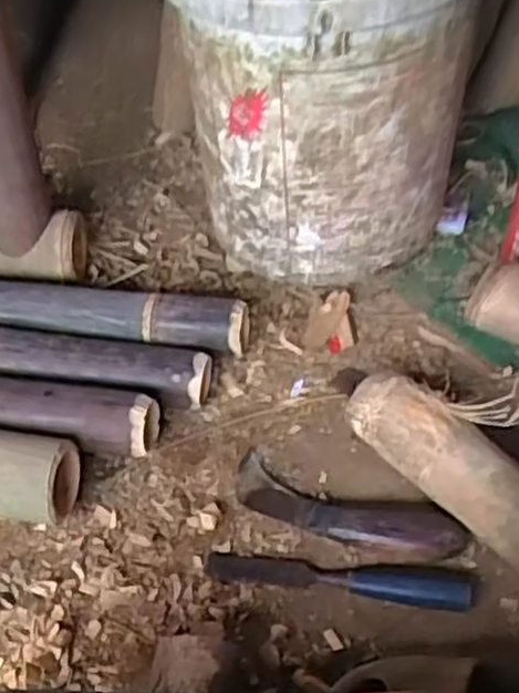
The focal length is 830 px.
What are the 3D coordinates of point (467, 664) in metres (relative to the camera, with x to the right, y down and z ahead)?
(0.163, 0.250, 0.640)

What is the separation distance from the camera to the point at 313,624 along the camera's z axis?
0.698m

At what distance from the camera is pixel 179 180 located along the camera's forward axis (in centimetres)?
111.2

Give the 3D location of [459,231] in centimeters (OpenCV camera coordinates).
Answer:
(22.3, -12.1, 101.3)

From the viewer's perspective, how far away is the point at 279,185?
2.813 ft

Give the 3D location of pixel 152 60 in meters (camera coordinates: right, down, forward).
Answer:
(-0.150, -0.377, 1.205)

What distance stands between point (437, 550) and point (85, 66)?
33.52 inches

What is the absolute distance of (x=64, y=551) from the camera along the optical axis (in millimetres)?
751

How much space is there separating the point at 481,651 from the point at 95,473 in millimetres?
392

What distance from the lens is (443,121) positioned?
0.863 m

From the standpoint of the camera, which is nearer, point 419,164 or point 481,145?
point 419,164

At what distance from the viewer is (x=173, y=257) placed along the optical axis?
0.997 metres

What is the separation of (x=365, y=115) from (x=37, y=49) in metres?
0.592

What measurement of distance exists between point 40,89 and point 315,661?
911mm

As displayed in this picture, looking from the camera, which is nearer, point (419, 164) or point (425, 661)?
point (425, 661)

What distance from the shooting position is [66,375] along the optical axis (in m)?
0.831

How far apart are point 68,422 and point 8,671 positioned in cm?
23.7

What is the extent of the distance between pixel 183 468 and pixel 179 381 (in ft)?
0.283

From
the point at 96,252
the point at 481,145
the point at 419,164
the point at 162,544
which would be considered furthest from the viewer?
the point at 481,145

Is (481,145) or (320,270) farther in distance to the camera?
(481,145)

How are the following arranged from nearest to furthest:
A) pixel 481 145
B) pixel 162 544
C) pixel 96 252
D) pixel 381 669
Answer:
1. pixel 381 669
2. pixel 162 544
3. pixel 96 252
4. pixel 481 145

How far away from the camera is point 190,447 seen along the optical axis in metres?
0.831

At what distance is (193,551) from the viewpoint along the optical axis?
0.745 m
